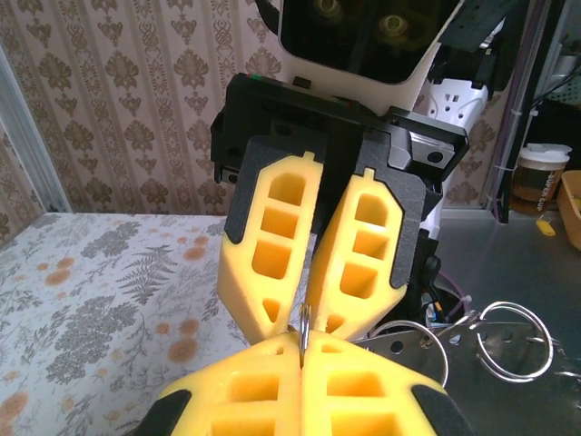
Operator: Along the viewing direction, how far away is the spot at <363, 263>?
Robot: About 11.0 cm
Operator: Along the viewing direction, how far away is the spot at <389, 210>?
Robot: About 11.7 cm
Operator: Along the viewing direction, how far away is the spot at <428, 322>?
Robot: About 50.3 cm
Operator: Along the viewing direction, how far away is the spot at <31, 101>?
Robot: About 74.2 cm
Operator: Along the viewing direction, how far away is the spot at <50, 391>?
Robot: About 43.9 cm
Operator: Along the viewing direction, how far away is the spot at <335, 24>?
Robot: About 10.2 cm
